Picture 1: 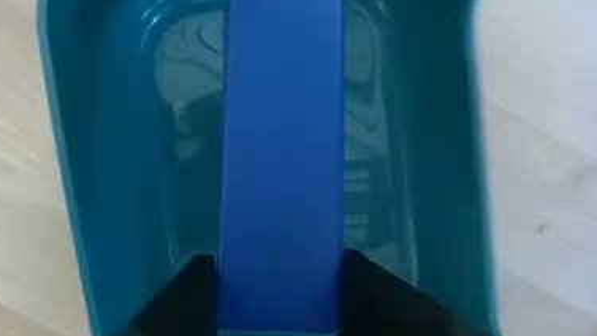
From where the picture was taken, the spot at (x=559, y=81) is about 18 cm away.
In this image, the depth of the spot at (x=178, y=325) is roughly 7 cm.
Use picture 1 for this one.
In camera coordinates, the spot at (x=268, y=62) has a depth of 10 cm.
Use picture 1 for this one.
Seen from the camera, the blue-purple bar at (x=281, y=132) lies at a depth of 10 cm.
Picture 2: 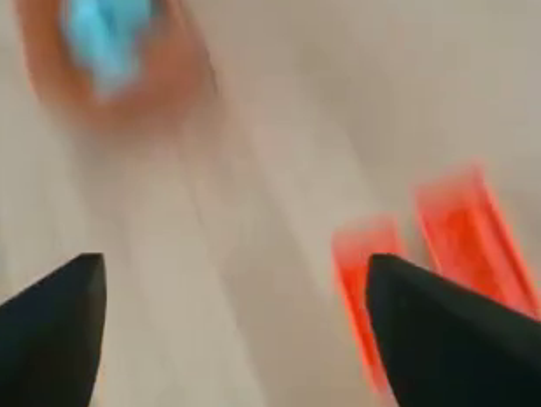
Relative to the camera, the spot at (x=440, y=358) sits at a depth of 9 cm.
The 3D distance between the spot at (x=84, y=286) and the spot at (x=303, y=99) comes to 25 cm.
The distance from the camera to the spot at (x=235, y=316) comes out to 29 cm.
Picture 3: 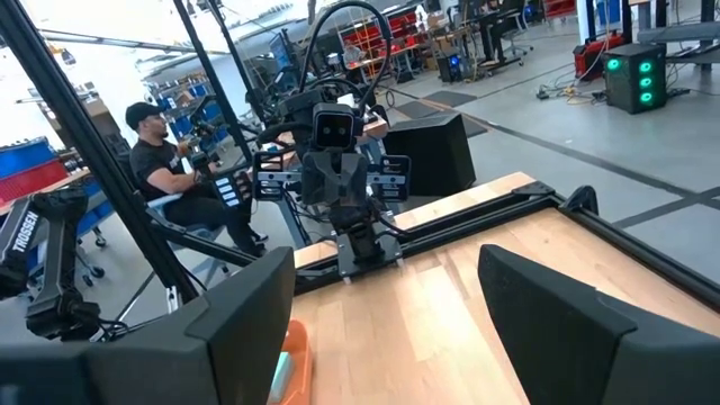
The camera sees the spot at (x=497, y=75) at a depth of 560 cm.
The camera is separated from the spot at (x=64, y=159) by 336 cm.
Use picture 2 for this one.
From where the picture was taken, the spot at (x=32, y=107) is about 40 cm away.
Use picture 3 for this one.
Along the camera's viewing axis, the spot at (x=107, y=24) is 404 cm out.
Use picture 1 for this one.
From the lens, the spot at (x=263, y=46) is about 10 cm away.
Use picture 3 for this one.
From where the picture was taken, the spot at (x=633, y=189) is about 206 cm away.
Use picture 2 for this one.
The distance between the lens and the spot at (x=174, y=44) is 34 cm.
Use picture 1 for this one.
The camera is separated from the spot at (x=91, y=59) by 14 cm.
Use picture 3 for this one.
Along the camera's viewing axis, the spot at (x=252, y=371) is 7 cm out.
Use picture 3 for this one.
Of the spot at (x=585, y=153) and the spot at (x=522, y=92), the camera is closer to the spot at (x=585, y=153).
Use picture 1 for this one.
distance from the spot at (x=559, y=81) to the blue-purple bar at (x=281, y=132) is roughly 13 cm
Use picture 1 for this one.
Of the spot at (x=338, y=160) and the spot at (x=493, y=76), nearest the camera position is the spot at (x=338, y=160).
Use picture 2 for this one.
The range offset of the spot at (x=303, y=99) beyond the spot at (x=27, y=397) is 26 cm.
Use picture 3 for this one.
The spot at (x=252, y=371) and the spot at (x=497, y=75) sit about 625 cm from each other.
